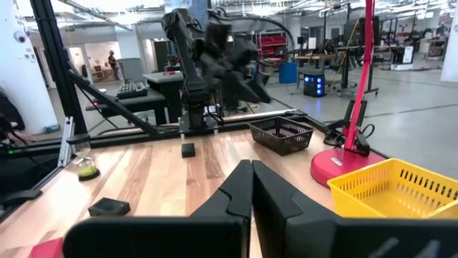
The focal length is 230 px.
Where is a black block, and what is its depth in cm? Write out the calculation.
Position in the image: (109, 207)
Opposite edges: (90, 207), (129, 207)
Apparent size = 129 − 90 = 39 px
Physical size ≈ 7.0 cm
Distance = focal length × physical size ÷ apparent size = 230 × 7.0 ÷ 39 = 41.3 cm
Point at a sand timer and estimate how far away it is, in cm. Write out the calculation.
Position in the image: (79, 140)
Opposite edges: (77, 135), (91, 178)
Apparent size = √((91 − 77)² + (178 − 135)²) = 45 px
Physical size ≈ 10.4 cm
Distance = focal length × physical size ÷ apparent size = 230 × 10.4 ÷ 45 = 53.2 cm
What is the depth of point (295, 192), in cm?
7.3
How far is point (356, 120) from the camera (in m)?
0.446
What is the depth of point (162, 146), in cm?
69.3
